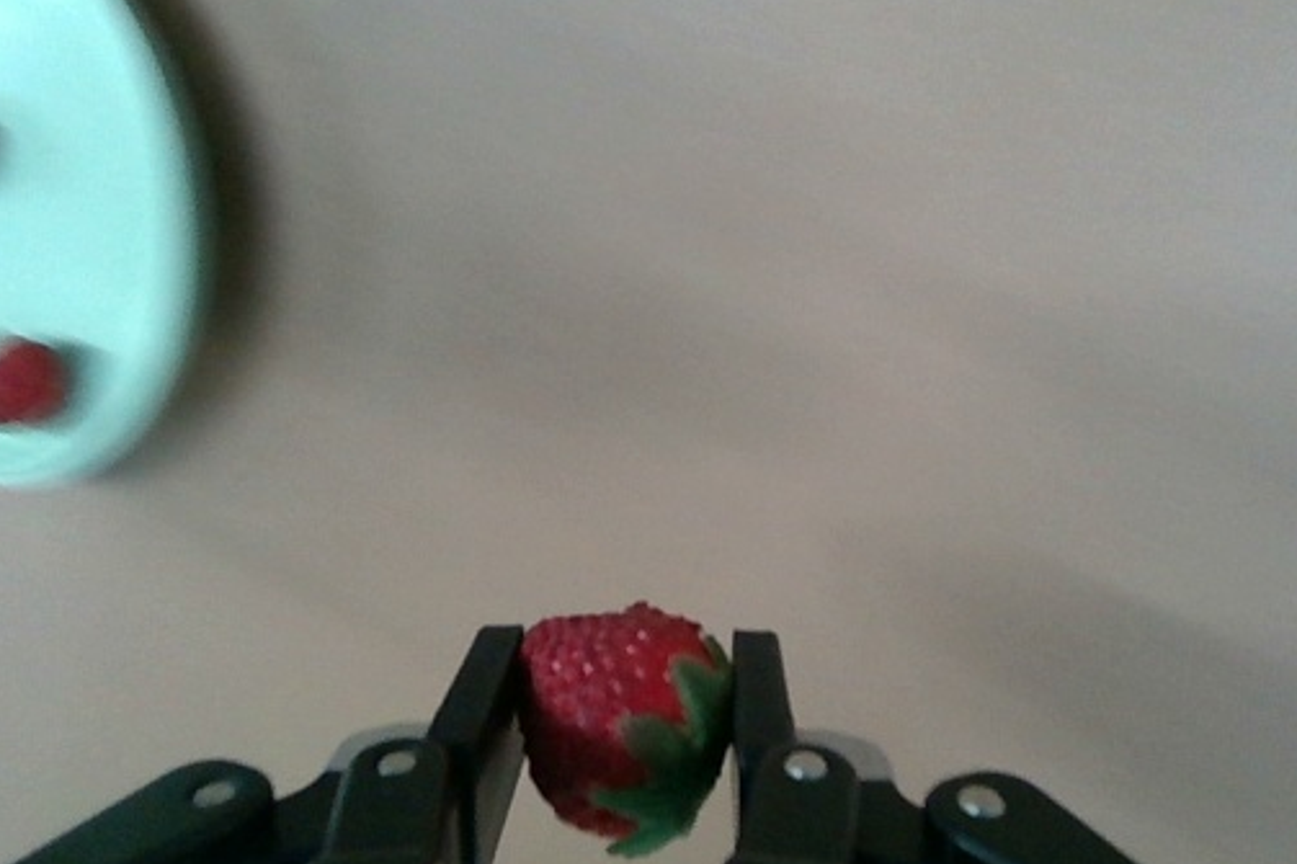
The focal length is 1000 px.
### Work out how far the strawberry is from the camera's viewpoint.
around 0.131 metres

### Does the strawberry have a width larger than 0.012 metres? Yes or no?
yes

